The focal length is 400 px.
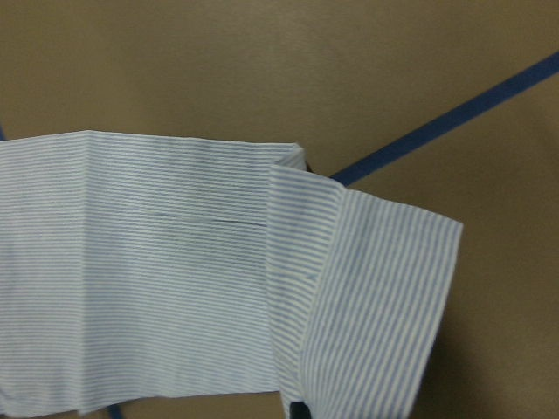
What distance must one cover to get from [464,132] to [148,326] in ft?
0.739

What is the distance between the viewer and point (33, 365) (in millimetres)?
278

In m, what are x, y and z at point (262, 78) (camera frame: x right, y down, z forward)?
(-0.011, -0.081, 0.252)

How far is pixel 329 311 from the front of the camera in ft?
0.575

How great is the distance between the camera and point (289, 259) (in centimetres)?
20.1

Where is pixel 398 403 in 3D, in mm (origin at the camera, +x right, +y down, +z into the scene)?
(42, 70, 145)

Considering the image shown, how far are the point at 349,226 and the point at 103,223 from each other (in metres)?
0.173

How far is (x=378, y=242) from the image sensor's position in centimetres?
17.9

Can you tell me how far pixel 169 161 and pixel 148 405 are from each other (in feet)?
0.522

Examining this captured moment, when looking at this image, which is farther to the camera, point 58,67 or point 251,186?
point 58,67

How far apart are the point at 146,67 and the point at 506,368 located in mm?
282

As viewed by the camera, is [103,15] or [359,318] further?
[103,15]

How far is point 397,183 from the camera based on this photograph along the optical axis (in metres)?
0.232

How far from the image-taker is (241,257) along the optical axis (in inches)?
9.81

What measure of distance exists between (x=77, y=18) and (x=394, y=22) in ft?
0.711

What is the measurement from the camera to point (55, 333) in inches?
10.85

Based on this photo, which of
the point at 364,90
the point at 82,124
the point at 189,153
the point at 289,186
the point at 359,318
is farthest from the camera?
the point at 82,124

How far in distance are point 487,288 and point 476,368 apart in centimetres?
4.4

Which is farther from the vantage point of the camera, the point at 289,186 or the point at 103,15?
the point at 103,15

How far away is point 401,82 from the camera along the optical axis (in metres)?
0.234

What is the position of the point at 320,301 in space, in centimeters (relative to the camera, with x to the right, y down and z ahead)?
(1.8, 4.2, 18.0)

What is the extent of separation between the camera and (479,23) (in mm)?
225

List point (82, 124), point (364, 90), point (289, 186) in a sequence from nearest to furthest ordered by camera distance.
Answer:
point (289, 186), point (364, 90), point (82, 124)
